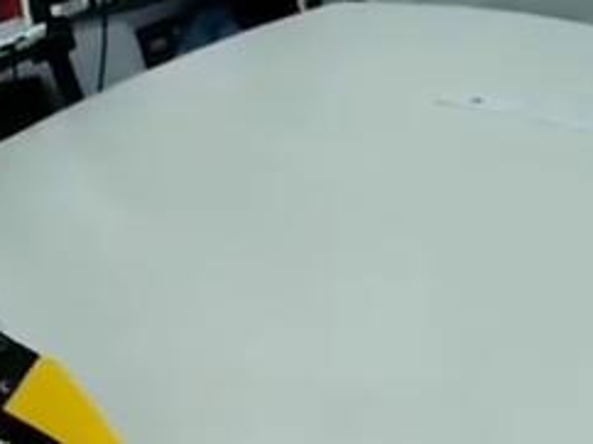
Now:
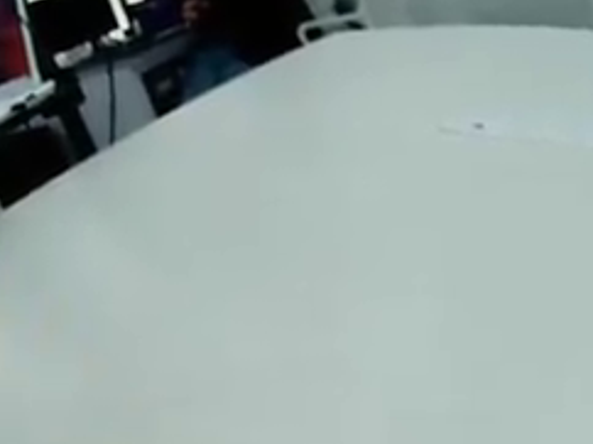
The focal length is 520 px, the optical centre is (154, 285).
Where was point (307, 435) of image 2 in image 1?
[291, 397]
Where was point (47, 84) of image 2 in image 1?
[38, 27]
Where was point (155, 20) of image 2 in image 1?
out of view
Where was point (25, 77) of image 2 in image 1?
[17, 19]
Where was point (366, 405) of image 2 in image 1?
[354, 371]
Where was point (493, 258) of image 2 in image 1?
[491, 234]
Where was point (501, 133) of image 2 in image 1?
[502, 114]
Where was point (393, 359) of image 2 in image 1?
[384, 325]
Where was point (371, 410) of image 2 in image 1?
[359, 377]
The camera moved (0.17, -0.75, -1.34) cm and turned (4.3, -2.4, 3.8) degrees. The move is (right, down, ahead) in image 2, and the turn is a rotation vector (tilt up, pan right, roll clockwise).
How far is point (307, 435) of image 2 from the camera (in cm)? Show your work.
Same point in image 1: (291, 397)
Lens distortion: too large to triangulate
Estimated depth ≈ 20.7 cm
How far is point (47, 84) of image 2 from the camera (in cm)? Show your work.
Same point in image 1: (38, 27)
Lens distortion: too large to triangulate
Estimated depth ≈ 63.8 cm
